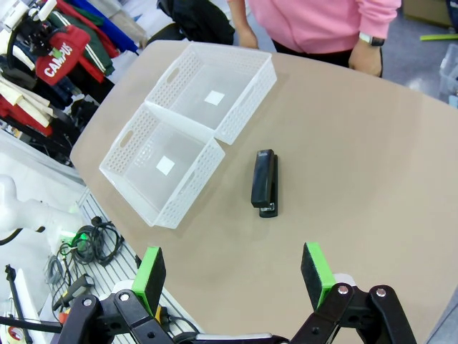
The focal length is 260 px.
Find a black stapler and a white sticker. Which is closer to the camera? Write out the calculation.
Black stapler: pixel (265, 191), depth ≈ 41.2 cm
White sticker: pixel (215, 97), depth ≈ 63.2 cm
Comparison: 41.2 < 63.2
Answer: black stapler
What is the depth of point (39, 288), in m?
1.39
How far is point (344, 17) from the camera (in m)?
0.48
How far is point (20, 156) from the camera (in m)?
1.45
